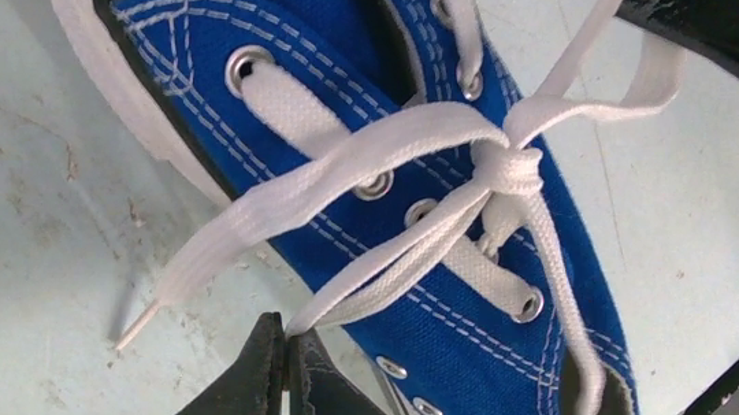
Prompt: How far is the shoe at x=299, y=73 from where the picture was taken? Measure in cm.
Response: 11.3

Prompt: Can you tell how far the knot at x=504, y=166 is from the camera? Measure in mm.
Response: 120

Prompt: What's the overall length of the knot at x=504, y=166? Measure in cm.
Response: 1.3

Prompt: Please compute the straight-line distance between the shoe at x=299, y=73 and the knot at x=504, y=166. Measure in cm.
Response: 4.6

